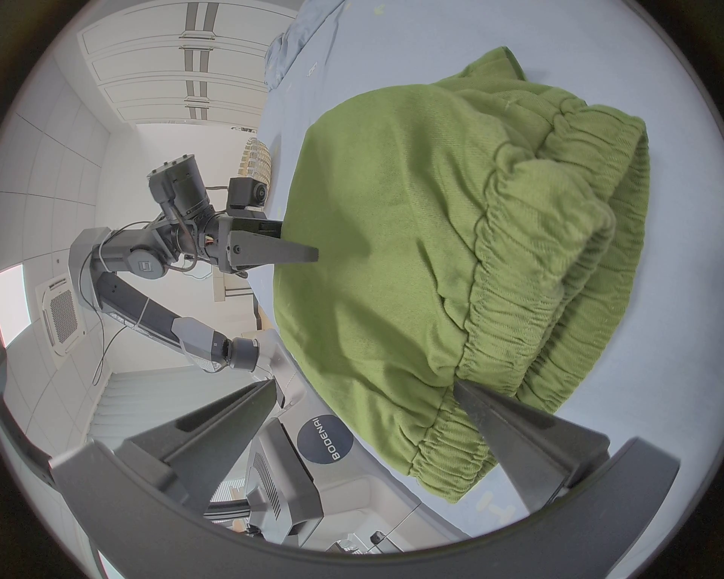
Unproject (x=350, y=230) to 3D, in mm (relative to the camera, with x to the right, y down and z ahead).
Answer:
(-8, -45, 145)

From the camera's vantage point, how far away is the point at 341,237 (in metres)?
0.153

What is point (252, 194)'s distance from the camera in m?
0.171

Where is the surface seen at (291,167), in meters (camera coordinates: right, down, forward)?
(-0.138, -0.242, 0.336)

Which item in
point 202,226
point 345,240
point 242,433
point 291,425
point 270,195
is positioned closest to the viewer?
point 242,433

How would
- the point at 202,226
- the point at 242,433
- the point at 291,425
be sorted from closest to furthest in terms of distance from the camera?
the point at 242,433, the point at 202,226, the point at 291,425

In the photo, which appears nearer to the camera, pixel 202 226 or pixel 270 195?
pixel 202 226

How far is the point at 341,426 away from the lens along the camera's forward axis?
0.782 feet

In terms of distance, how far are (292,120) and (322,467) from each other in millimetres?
644

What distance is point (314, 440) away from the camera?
22.3cm

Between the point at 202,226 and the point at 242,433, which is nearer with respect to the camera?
the point at 242,433

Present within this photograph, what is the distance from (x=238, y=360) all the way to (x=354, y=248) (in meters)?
0.401

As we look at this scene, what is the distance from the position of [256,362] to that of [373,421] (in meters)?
0.368

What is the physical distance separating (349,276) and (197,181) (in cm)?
20.3

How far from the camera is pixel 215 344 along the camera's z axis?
35.9 cm

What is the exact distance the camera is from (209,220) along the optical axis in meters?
0.180

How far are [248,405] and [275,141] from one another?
66.9 centimetres

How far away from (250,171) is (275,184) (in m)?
0.071

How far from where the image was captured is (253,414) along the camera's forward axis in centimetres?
6.8

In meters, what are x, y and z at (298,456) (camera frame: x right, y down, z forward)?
(-0.082, 0.220, 0.202)

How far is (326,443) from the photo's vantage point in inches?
8.62

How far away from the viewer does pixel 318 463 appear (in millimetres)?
194
